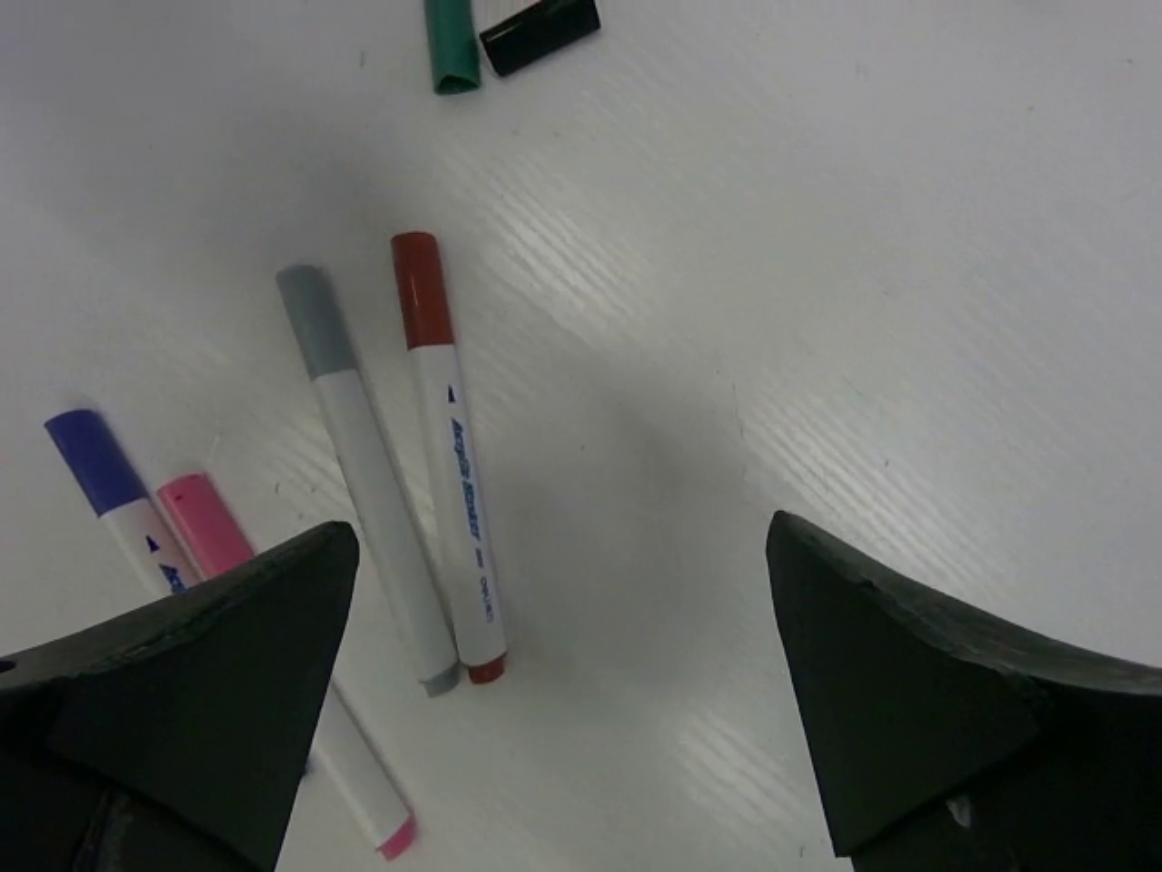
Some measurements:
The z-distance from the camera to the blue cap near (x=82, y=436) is 8 inches.
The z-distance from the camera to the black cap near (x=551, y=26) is 7 inches.
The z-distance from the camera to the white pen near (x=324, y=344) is 8 inches.
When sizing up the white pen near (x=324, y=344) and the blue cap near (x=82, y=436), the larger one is the white pen.
